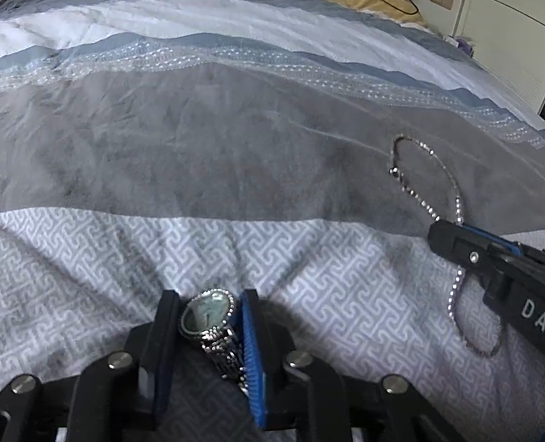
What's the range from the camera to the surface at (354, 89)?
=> Somewhere near 27.2 centimeters.
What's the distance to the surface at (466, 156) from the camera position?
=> Around 23.6 centimeters.
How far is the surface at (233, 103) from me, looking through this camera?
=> About 20.0 centimeters.
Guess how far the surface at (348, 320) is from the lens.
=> Somewhere near 11.7 centimeters.
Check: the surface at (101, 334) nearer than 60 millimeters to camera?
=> no
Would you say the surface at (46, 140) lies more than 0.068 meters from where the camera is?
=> yes
